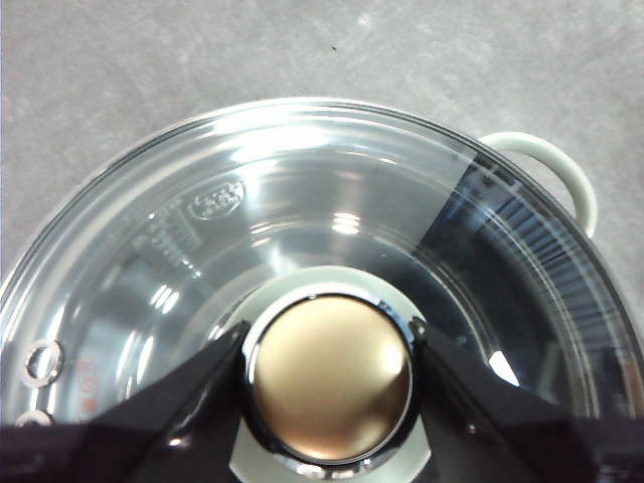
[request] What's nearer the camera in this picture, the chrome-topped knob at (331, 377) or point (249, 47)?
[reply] the chrome-topped knob at (331, 377)
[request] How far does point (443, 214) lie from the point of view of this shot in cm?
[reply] ~20.9 cm
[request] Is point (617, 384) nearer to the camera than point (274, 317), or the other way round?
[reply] point (274, 317)
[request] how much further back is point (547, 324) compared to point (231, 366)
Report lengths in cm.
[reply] ~8.0 cm
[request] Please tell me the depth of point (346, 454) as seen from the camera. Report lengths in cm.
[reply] ~10.6 cm
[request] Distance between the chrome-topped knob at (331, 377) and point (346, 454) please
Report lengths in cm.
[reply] ~1.7 cm
